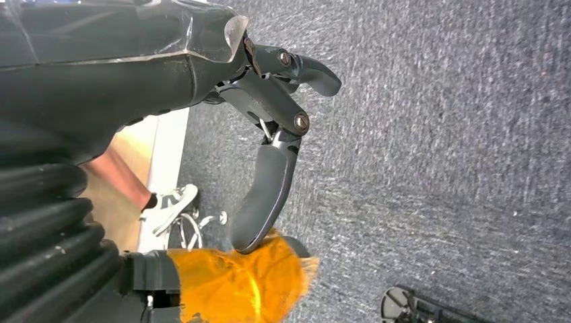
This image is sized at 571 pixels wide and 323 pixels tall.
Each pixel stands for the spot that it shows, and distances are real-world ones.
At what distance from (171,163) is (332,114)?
2.917 feet

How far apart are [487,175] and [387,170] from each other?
180 mm

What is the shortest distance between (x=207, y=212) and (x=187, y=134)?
39.0cm

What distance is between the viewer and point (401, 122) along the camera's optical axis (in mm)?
597

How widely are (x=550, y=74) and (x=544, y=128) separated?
3.26 inches

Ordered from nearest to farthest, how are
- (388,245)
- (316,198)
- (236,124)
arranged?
(388,245), (316,198), (236,124)

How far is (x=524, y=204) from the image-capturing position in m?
0.440

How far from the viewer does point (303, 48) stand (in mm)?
837

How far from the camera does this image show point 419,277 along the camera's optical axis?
0.540 meters

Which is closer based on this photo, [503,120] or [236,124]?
[503,120]

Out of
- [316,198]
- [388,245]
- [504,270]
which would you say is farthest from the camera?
[316,198]

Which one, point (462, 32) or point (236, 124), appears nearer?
point (462, 32)

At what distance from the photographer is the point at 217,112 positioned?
1132 mm

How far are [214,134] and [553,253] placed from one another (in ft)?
3.303

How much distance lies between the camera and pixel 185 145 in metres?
1.278

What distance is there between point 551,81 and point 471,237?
270 millimetres

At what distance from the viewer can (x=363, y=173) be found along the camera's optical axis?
649mm

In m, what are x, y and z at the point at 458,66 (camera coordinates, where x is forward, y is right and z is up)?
(0.529, 0.315, 0.179)

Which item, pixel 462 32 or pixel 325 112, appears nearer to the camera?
pixel 462 32

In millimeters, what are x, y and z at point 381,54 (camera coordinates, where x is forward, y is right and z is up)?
(649, 211, 246)

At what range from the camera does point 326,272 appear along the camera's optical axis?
2.260 feet

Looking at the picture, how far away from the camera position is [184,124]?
1.314 meters

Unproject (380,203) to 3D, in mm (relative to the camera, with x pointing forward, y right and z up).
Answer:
(613, 196, -83)
